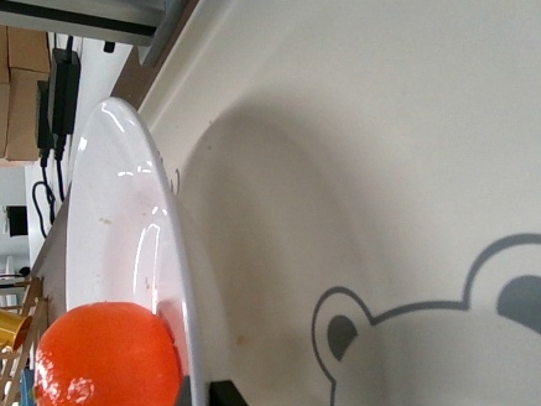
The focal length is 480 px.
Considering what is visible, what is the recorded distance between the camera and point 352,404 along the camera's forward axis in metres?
0.16

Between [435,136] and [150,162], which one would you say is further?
[150,162]

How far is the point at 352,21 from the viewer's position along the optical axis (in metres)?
0.17

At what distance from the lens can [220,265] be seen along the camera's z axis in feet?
0.81

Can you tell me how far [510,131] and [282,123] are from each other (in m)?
0.10

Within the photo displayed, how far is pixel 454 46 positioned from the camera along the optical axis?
13.2cm

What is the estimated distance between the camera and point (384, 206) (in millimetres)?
152

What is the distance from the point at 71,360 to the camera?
18.9 cm

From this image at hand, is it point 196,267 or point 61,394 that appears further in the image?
point 61,394

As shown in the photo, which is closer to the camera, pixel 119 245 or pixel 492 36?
pixel 492 36

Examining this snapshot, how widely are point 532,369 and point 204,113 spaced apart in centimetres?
20.3

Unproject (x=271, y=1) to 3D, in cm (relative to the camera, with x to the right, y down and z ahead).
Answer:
(0.0, -8.5, 20.8)

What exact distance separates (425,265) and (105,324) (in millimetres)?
140

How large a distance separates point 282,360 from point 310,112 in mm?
102

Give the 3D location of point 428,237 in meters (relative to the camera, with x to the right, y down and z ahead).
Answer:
(0.045, 0.010, 0.137)

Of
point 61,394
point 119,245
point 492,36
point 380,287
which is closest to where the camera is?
point 492,36

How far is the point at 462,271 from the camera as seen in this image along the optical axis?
0.418 ft

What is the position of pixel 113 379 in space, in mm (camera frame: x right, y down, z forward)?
(-64, 71, 187)

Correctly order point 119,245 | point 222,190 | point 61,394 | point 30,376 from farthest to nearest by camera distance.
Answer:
point 30,376 > point 119,245 > point 222,190 > point 61,394

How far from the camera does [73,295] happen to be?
0.30 meters

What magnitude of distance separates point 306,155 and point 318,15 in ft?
0.17

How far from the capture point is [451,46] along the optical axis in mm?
132

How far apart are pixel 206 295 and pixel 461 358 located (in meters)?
0.08
